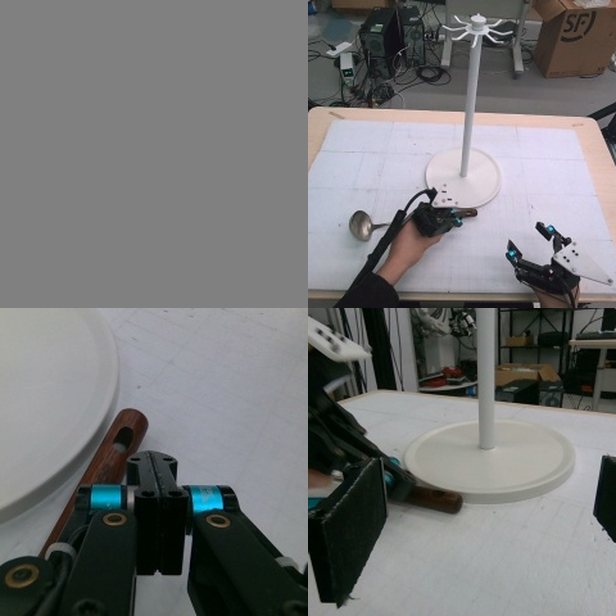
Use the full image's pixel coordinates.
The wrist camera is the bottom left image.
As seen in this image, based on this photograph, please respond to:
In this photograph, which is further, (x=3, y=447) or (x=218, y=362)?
(x=218, y=362)

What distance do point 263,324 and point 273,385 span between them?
0.209ft

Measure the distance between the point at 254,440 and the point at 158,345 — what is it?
9.1 cm

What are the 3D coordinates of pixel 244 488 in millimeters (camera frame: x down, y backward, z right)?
(14, -149, 46)

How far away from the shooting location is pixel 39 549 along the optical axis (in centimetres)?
11.9

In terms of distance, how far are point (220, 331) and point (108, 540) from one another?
196 millimetres

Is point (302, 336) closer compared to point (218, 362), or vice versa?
point (218, 362)

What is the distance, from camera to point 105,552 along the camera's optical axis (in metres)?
0.057

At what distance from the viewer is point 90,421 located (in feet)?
0.467

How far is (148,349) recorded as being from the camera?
190mm

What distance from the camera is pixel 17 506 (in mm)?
119

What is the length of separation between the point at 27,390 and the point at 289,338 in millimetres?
189

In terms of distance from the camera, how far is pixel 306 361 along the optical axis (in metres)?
0.206

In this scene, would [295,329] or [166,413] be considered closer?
[166,413]

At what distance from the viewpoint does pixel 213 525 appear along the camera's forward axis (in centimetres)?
7.0

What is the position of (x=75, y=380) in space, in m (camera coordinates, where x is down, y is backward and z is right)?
(-0.046, -0.154, -0.045)

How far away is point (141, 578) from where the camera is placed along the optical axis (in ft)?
0.394
